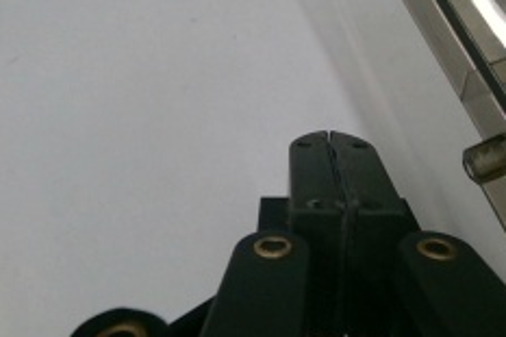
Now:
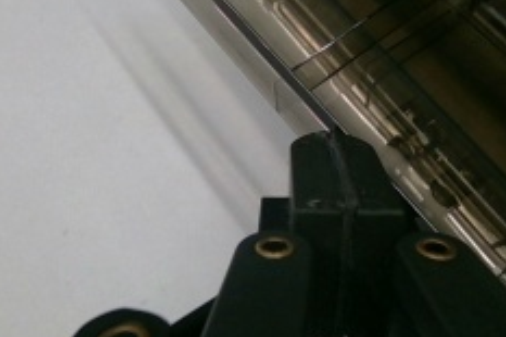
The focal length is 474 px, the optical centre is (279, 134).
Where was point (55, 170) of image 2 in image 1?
[329, 97]
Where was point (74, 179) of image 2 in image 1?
[347, 107]
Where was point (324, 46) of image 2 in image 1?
out of view
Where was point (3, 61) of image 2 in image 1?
out of view
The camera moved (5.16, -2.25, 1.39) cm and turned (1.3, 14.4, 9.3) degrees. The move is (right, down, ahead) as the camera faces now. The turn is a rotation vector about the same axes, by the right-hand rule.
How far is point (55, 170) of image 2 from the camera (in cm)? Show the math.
In image 1: (329, 97)
Lens distortion: small
With the camera's turn undone = (329, 97) rotated by (-1.3, -14.4, -9.3) degrees = (204, 110)
Parallax in x = 204 - 55 = 149 px
Pixels from centre = 204 - 279 = -75 px
Depth = (focal length × move right - pixels from centre × move ahead) / parallax = (474 × 5.16 - (-75) × 1.39) / 149 = (2445.84 - (-104.25)) / 149 = 2550.09 / 149 = 17.1 cm
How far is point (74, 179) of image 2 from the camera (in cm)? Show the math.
In image 1: (347, 107)
Lens distortion: small
With the camera's turn undone = (347, 107) rotated by (-1.3, -14.4, -9.3) degrees = (223, 117)
Parallax in x = 223 - 74 = 149 px
Pixels from centre = 223 - 279 = -56 px
Depth = (focal length × move right - pixels from centre × move ahead) / parallax = (474 × 5.16 - (-56) × 1.39) / 149 = (2445.84 - (-77.84)) / 149 = 2523.68 / 149 = 16.9 cm
